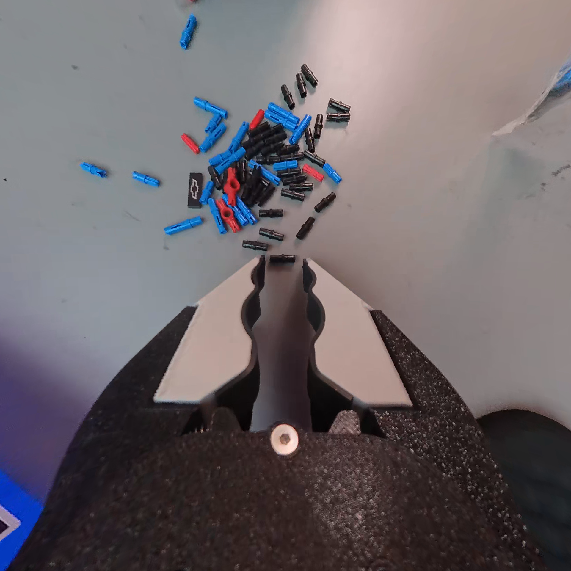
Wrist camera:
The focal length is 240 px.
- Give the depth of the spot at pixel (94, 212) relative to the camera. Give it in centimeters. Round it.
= 16
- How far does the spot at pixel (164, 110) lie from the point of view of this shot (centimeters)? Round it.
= 17
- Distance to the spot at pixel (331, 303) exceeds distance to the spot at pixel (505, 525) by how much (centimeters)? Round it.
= 5
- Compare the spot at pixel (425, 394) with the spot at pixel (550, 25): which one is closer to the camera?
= spot at pixel (425, 394)
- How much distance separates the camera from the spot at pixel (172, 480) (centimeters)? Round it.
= 5
